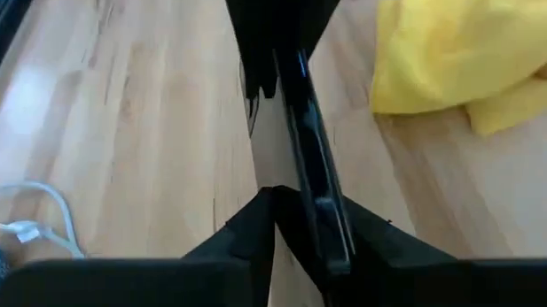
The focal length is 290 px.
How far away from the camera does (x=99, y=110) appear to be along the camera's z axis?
286 millimetres

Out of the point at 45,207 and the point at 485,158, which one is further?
the point at 45,207

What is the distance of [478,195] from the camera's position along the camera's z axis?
0.566 feet

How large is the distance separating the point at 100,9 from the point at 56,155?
0.234 m

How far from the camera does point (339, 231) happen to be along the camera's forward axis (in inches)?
2.55

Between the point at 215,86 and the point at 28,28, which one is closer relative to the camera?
the point at 215,86

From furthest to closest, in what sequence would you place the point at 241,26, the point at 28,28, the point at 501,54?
the point at 28,28 → the point at 501,54 → the point at 241,26

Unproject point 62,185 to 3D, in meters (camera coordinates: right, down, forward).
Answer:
(-0.183, 0.028, 0.247)

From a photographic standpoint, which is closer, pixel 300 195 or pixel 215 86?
pixel 300 195

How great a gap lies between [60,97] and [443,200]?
0.373 metres

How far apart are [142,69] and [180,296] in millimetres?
314

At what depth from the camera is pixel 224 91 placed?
0.261m

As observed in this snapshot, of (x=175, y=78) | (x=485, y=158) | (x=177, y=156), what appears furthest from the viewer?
(x=175, y=78)

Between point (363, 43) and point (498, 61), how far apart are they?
0.113 meters

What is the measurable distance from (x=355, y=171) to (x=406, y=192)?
0.114ft

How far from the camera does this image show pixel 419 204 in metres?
0.177

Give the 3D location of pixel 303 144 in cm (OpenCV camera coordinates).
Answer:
(0.7, -0.2, 7.1)

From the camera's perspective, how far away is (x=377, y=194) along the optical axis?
0.186m

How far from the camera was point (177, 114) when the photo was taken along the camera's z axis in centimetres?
25.9

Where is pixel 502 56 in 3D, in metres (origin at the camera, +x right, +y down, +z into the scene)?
(0.129, -0.055, 0.160)

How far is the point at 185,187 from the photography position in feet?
0.720

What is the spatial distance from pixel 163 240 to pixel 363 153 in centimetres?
15.4

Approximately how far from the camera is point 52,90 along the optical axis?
0.319m
